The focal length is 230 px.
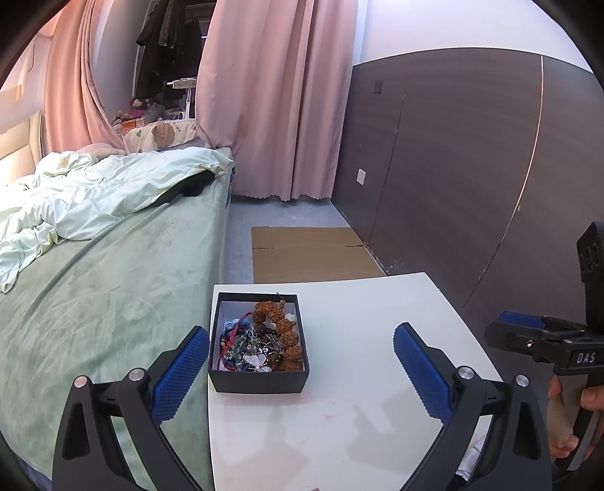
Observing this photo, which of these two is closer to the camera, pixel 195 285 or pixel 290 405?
pixel 290 405

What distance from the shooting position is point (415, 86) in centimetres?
79.3

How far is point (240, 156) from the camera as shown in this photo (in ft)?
5.04

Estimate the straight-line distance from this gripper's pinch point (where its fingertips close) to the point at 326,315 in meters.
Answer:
0.24

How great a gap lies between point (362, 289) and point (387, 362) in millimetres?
157

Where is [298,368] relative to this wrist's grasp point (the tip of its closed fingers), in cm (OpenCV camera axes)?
(-0.4, 8.8, 11.1)

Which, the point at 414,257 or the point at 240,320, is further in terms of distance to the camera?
the point at 414,257

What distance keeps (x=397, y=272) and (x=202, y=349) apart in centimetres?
116.2

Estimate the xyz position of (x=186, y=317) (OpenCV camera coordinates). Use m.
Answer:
(-0.181, 0.091, 0.325)

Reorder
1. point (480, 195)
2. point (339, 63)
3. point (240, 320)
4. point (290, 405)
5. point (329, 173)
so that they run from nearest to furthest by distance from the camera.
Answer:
point (290, 405)
point (240, 320)
point (480, 195)
point (339, 63)
point (329, 173)

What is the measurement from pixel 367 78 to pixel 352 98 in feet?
0.80

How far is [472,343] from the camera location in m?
0.32

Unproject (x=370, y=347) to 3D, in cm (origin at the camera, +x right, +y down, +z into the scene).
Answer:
(10.3, 13.3, 32.2)

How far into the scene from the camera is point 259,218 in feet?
5.19

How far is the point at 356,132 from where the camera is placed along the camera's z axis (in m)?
1.42

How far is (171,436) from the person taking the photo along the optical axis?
17.2 cm

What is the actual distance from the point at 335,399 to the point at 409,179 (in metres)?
1.04

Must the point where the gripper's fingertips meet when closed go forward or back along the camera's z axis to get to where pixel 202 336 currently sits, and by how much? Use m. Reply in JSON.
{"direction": "back", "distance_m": 0.031}

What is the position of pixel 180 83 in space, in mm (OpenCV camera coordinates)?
(-903, -1310, 1176)

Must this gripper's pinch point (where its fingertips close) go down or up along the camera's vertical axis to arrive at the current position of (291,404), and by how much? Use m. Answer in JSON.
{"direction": "down", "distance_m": 0.139}

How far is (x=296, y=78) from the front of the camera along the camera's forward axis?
120.5 cm

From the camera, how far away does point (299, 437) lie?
0.20m

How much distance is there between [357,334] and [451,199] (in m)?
0.73

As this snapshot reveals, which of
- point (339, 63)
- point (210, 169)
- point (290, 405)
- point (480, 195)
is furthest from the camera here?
point (339, 63)

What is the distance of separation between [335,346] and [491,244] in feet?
2.17

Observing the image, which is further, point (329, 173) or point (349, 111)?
point (329, 173)

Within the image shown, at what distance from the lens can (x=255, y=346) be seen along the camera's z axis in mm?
262
